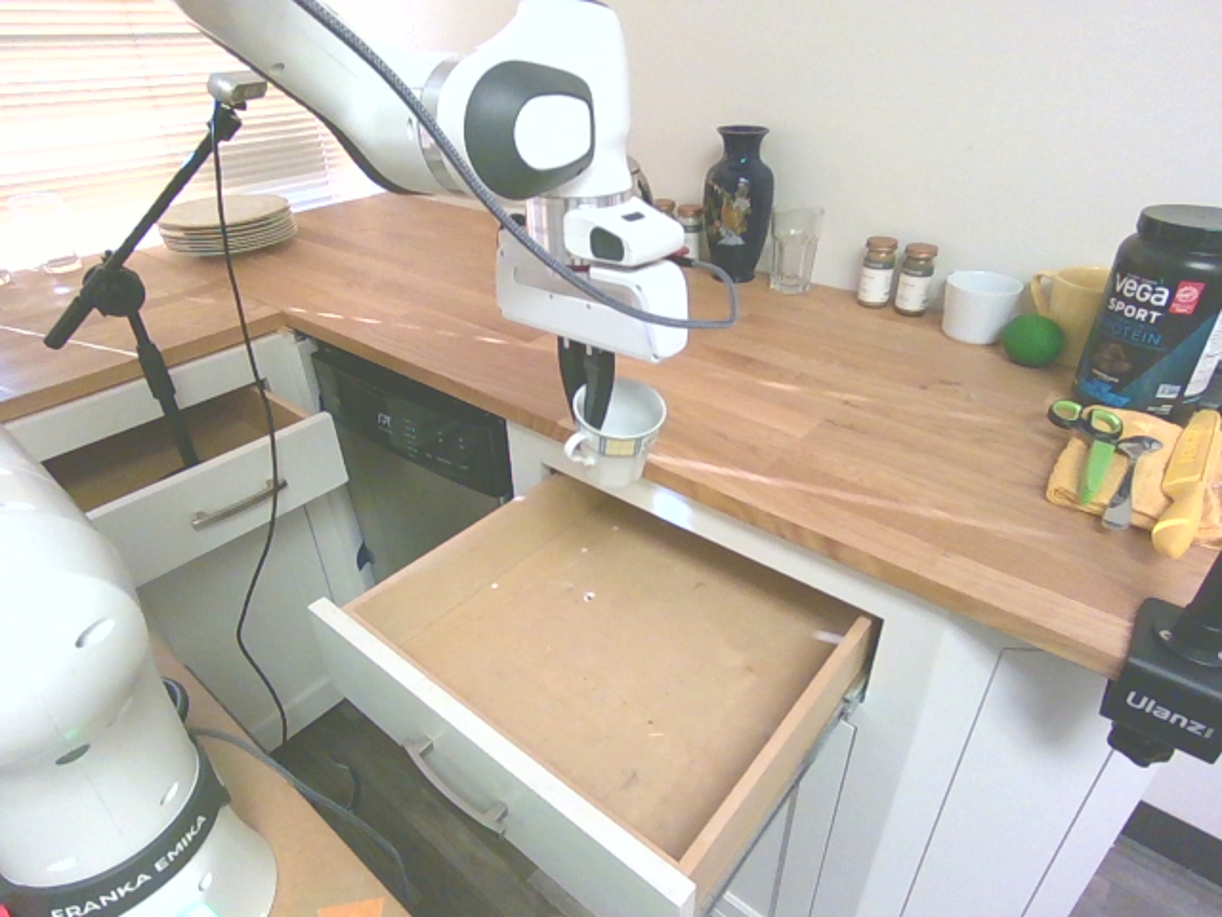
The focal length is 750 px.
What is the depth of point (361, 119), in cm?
52.4
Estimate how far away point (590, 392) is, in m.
0.672
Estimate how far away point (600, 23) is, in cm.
52.1
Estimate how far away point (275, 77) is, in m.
0.476
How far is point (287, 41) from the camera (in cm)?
46.3
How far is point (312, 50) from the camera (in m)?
0.479
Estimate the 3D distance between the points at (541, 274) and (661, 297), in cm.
13.2
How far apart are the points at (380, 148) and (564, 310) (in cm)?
19.1
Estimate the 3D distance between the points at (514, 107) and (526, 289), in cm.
21.0
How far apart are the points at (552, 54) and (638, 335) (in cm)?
20.6
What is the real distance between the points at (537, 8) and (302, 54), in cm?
15.8
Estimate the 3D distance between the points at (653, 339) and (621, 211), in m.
0.102
